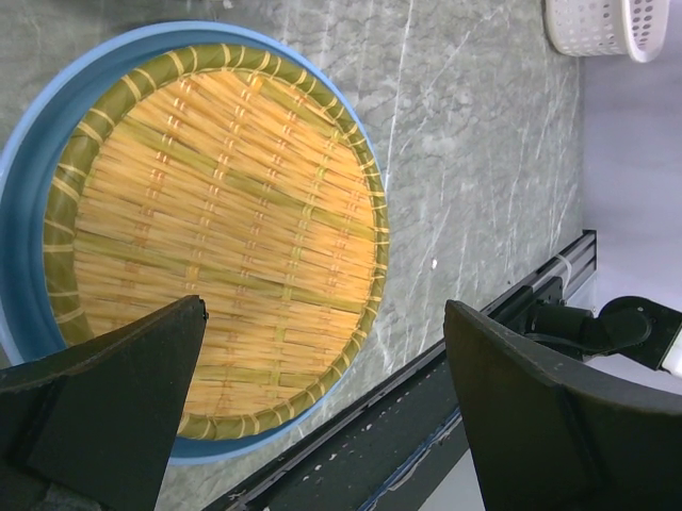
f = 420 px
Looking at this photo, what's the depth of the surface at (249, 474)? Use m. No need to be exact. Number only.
0.24
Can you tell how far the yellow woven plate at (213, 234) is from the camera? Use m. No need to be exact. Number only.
0.19
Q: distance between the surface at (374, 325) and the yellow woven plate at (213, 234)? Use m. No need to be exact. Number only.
0.16
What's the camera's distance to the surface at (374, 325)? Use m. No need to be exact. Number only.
0.31
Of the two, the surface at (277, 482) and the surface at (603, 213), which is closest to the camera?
surface at (277, 482)
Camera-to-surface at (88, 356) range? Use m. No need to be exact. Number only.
0.09
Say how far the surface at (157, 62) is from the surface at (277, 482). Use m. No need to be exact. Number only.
0.24
